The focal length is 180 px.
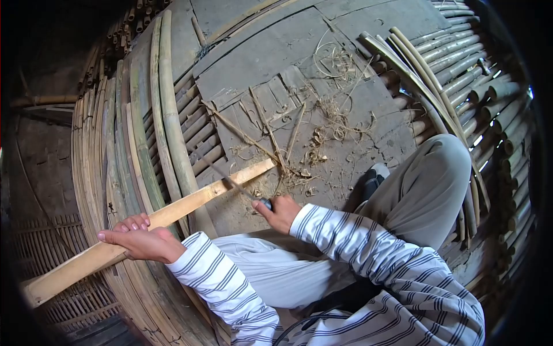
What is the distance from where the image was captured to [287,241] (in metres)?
0.461

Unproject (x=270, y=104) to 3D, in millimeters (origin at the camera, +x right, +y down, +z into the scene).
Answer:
(-1, -268, 663)

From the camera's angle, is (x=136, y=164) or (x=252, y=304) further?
(x=136, y=164)

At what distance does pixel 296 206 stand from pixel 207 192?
0.206 metres

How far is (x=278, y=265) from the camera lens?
35.0cm

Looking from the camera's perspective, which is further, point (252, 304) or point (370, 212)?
point (370, 212)

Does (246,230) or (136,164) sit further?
(136,164)

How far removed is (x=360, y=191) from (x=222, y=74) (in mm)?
763

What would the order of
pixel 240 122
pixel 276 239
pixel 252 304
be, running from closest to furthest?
pixel 252 304, pixel 276 239, pixel 240 122

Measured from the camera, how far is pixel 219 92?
28.76 inches

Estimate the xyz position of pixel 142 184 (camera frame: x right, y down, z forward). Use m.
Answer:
(-0.785, 0.071, 0.879)

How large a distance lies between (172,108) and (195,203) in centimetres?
66.4

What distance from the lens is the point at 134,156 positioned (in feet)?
2.948

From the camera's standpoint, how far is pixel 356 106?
0.538 metres

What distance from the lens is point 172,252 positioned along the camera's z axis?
238 mm

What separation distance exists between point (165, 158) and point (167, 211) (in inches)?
22.61

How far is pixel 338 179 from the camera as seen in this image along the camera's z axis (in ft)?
1.934

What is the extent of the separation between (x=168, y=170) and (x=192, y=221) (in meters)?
0.272

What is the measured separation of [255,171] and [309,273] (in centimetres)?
35.1

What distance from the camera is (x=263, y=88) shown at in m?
0.671

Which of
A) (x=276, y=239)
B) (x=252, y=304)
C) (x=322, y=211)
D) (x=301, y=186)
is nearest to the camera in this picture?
(x=252, y=304)

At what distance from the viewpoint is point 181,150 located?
746 mm

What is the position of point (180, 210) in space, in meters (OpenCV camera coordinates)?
(-0.184, 0.076, 0.325)
